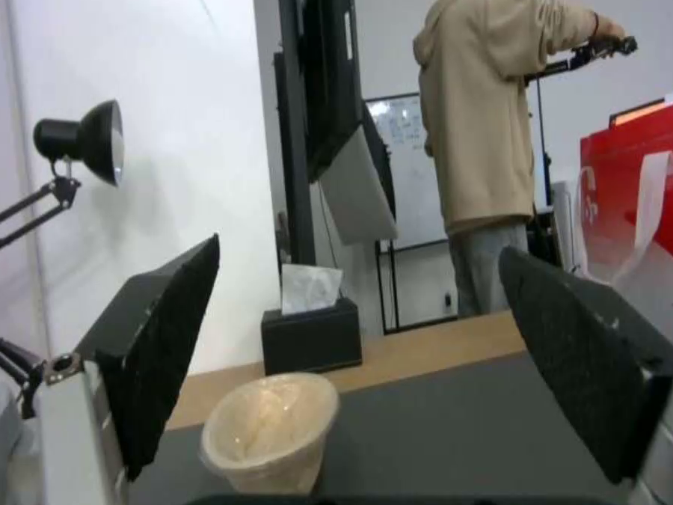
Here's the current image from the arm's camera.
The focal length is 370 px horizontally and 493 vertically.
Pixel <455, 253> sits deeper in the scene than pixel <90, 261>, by 70.6 cm.
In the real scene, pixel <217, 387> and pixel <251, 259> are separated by 24.5 cm, point to point.
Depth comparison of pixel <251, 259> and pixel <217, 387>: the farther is pixel <251, 259>.
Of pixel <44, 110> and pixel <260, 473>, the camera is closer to pixel <260, 473>.
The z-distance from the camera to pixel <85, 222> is 81.7 cm.
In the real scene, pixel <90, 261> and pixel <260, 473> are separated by 72.2 cm, point to point.
